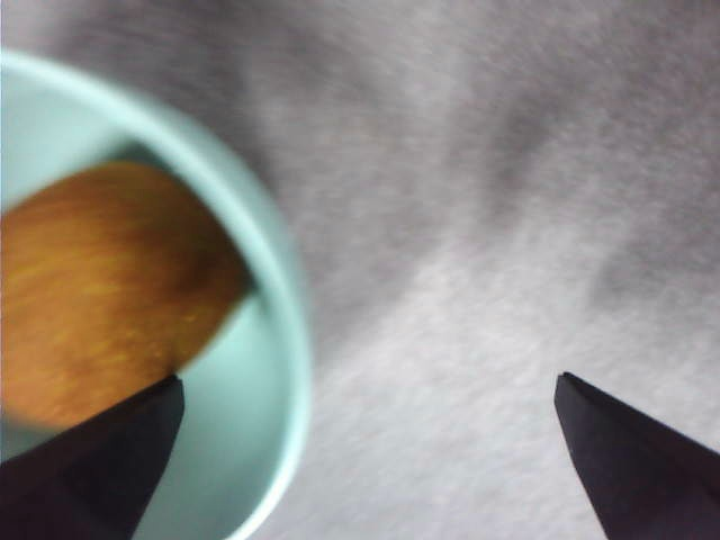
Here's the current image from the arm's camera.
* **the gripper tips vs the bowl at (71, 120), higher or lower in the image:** lower
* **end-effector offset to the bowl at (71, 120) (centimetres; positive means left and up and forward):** (8.2, 6.0, 4.0)
